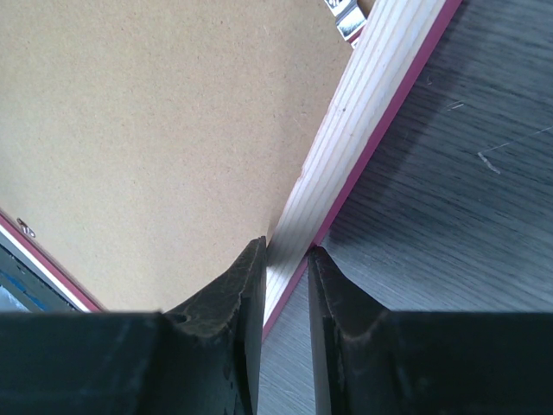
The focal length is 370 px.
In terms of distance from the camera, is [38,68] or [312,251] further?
[38,68]

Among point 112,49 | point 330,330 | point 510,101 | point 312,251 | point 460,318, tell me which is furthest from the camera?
point 112,49

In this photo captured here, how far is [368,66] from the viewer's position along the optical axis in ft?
0.33

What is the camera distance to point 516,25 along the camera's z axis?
0.09 metres

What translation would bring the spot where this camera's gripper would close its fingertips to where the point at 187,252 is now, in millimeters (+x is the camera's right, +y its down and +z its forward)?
(-54, 7, 61)

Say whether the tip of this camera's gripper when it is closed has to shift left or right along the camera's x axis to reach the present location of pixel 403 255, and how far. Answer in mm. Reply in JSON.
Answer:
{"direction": "right", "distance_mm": 42}

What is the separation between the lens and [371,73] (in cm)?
10.1

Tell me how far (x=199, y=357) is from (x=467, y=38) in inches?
3.80

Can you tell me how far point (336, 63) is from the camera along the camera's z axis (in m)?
0.11

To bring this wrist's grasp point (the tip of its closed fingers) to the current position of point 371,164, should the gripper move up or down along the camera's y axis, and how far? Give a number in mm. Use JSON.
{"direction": "up", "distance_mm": 32}

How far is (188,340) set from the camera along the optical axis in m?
0.04

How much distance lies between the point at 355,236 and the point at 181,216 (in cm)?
9.7

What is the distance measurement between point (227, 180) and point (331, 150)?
60mm

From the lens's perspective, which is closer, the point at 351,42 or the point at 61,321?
the point at 61,321

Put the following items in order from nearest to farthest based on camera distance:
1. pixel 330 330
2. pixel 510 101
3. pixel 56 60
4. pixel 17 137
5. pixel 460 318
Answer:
pixel 460 318
pixel 330 330
pixel 510 101
pixel 56 60
pixel 17 137

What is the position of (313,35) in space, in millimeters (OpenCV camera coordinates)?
(11, -52, 112)

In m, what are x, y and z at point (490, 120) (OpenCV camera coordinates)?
(0.058, -0.024, 0.098)

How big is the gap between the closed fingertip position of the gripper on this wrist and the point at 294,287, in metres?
0.03

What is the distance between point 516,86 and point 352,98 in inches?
1.66

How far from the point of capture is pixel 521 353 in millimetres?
31

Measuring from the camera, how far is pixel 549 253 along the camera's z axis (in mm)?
105

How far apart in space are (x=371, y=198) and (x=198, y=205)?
0.294 ft

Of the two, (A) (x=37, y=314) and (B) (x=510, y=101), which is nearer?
(A) (x=37, y=314)

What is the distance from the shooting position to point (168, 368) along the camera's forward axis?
0.04 meters

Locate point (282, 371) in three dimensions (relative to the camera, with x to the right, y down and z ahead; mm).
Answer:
(4, 97, 220)

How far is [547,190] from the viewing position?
9.8 cm

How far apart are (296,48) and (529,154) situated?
0.243ft
